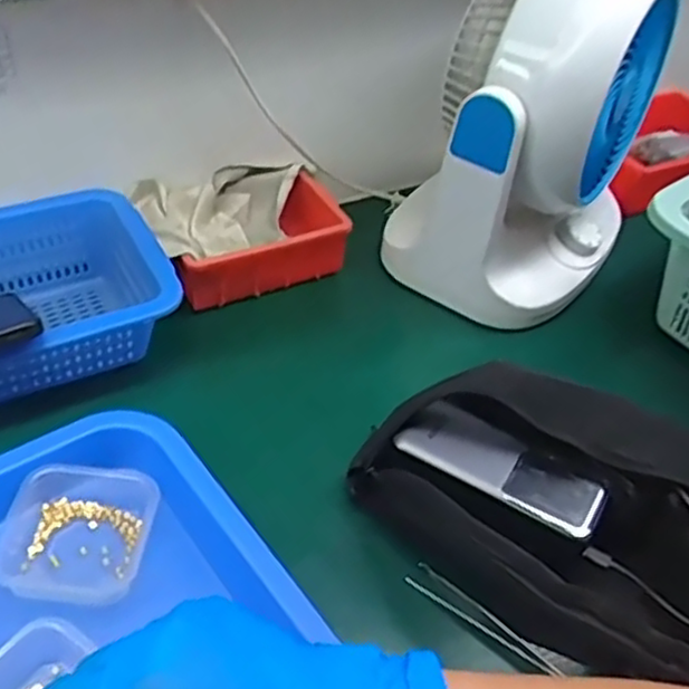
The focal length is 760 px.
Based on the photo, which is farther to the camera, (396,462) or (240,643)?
(396,462)

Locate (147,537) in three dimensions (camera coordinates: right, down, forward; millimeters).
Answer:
(-118, 115, 457)

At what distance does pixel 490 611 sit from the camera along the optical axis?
1.467 ft

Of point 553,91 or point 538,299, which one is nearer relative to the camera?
point 553,91

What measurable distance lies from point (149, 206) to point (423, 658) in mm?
433

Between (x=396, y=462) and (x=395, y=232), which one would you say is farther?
(x=395, y=232)

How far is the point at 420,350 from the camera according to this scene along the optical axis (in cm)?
65.5

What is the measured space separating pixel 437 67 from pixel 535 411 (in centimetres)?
33.1

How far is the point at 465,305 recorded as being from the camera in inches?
25.13

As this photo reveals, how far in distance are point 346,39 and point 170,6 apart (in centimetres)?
24.4

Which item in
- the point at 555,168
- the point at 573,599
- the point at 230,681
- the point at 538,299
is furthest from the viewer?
the point at 538,299

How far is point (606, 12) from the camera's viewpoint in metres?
0.54

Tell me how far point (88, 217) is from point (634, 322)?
1.527 ft

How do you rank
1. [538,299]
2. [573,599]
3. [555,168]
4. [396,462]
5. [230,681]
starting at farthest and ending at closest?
1. [538,299]
2. [555,168]
3. [396,462]
4. [573,599]
5. [230,681]

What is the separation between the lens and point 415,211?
639 millimetres

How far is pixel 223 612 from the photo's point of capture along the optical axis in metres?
0.32

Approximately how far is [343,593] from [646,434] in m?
0.22

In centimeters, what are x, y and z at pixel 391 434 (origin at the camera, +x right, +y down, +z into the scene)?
(3.0, 5.7, 48.4)

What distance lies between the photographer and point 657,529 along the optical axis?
1.519 feet

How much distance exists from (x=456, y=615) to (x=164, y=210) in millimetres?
386

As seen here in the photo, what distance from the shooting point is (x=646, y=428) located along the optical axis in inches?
19.18

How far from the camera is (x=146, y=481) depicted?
0.46 m

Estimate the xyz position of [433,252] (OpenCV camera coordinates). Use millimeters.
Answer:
(73, -75, 625)
